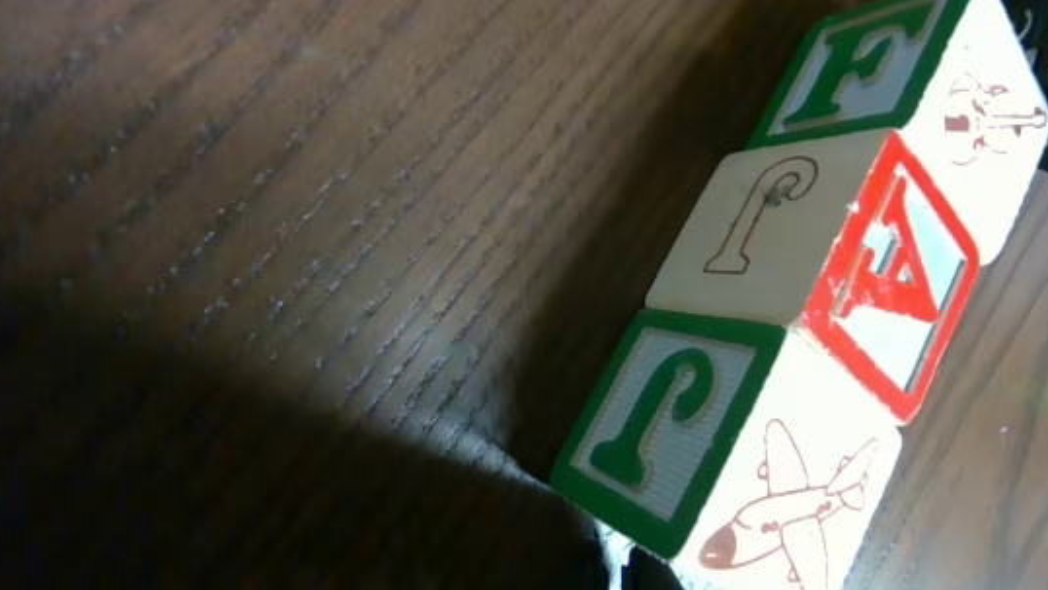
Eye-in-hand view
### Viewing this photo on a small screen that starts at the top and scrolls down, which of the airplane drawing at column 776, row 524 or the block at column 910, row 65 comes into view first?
the block

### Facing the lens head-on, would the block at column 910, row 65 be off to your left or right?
left

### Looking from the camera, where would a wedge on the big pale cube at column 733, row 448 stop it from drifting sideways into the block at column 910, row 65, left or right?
right

